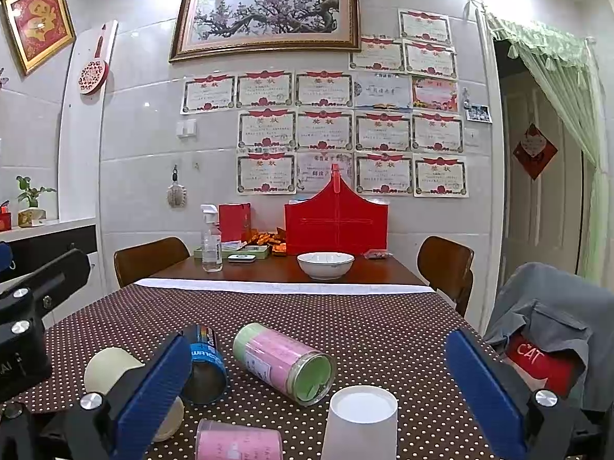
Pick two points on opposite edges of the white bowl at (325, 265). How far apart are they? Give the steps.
Real span ~ 15.1 cm
Edge pixels: (299, 266), (351, 266)
Span in the image = 351 - 299 = 52 px
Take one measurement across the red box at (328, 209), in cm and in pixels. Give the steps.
Real span ~ 42.2 cm
Edge pixels: (283, 209), (388, 210)
Span in the image = sqrt((388 - 283)**2 + (210 - 209)**2) = 105 px
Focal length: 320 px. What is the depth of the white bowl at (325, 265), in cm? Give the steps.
Depth = focal length * real span / span in the image = 320 * 15.1 / 52 = 92.9 cm
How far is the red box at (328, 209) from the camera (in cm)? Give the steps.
Depth = focal length * real span / span in the image = 320 * 42.2 / 105 = 128.6 cm
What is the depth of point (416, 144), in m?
1.43
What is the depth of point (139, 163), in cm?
146.4
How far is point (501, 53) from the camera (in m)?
1.38
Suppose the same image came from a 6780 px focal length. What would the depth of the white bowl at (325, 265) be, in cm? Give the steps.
Depth = focal length * real span / span in the image = 6780 * 15.1 / 52 = 1968.8 cm
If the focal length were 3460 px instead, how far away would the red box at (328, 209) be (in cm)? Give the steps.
Depth = focal length * real span / span in the image = 3460 * 42.2 / 105 = 1390.6 cm
